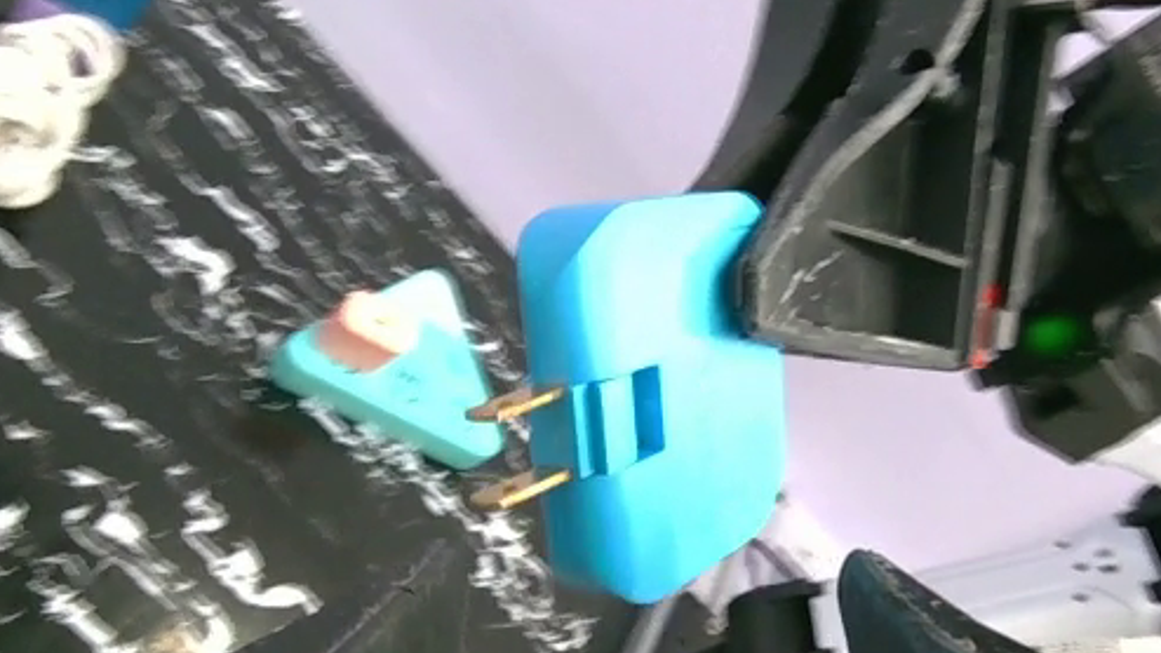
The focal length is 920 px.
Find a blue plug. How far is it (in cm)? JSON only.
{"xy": [654, 407], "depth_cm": 14.8}
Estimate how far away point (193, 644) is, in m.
0.45
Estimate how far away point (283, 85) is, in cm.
68.2
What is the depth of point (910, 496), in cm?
88.8
